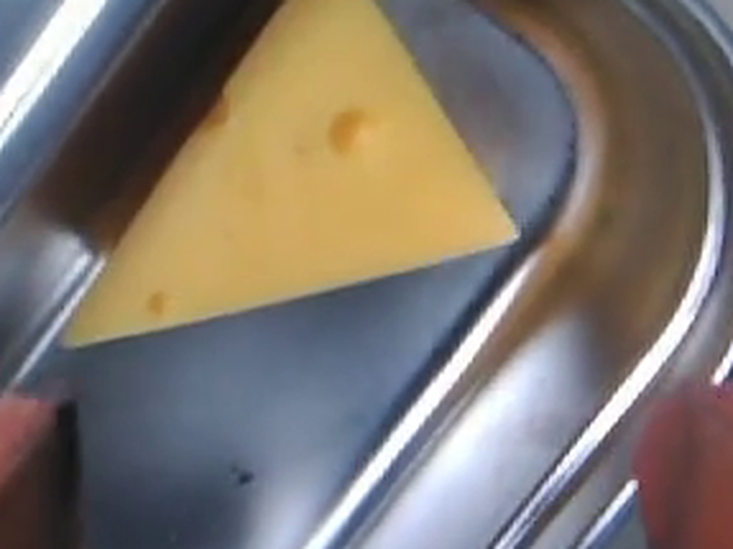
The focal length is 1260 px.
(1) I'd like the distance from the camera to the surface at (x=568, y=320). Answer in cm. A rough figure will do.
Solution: 21
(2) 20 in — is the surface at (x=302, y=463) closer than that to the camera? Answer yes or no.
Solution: Yes.
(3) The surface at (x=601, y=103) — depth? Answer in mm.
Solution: 205
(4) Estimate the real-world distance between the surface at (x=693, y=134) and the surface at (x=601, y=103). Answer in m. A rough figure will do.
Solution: 0.05
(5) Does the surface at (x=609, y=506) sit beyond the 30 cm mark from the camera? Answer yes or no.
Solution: No.
